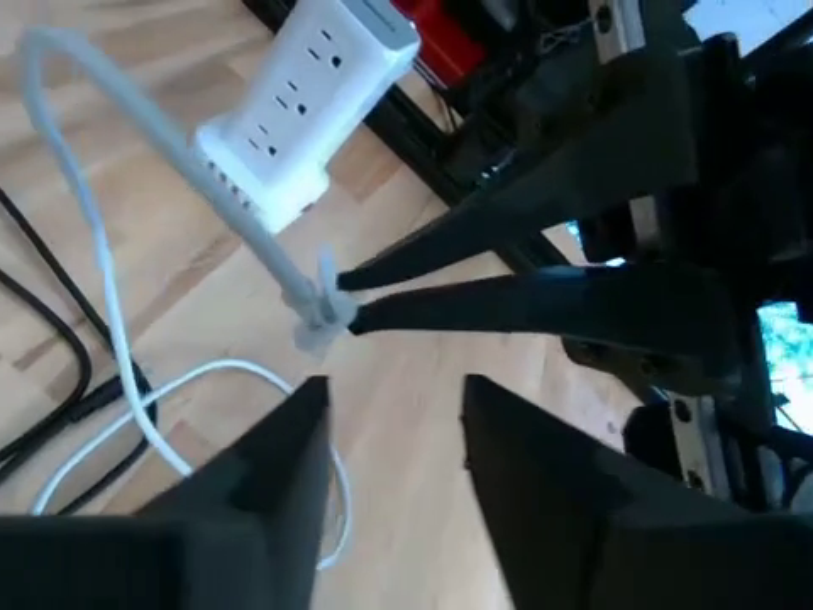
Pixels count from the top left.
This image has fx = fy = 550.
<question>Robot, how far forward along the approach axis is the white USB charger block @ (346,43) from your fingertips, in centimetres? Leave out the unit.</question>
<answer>21.9</answer>
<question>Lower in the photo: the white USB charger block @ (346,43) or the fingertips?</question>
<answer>the fingertips</answer>
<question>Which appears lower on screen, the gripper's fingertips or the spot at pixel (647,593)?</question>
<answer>the spot at pixel (647,593)</answer>
